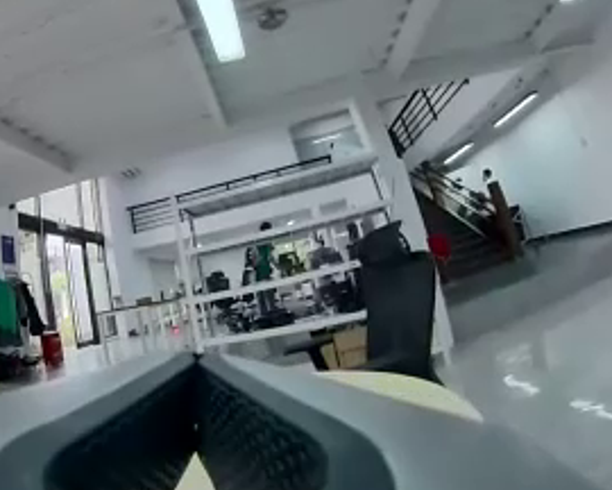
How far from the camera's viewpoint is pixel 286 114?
133.28 inches

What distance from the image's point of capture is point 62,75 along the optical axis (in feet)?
6.29

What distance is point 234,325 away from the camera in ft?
9.60

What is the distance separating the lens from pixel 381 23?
2698 mm

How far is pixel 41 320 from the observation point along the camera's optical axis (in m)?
4.02

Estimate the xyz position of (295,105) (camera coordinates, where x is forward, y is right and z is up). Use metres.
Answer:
(3.382, -0.060, 1.426)

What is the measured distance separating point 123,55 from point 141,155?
145.8cm

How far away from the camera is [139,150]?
3.30 m

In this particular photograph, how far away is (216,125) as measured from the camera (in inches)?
132.25

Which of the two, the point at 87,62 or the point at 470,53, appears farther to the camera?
the point at 470,53

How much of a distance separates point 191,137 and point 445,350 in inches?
125.63

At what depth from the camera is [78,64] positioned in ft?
6.14

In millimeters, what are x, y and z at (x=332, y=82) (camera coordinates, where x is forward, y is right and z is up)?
(3406, 333, 1670)

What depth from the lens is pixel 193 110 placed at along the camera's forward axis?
10.287 feet

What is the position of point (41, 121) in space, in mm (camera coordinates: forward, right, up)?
(2338, -2352, 1087)

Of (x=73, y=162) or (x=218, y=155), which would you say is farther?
(x=218, y=155)

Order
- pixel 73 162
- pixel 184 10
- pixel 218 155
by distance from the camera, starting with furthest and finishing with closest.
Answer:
pixel 218 155, pixel 73 162, pixel 184 10

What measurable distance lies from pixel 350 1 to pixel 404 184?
1.69 metres

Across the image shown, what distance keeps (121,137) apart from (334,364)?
3.06 m

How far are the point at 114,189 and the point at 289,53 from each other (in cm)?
354.0

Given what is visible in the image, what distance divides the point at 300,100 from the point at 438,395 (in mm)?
3227

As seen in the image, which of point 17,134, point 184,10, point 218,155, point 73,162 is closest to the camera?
point 184,10
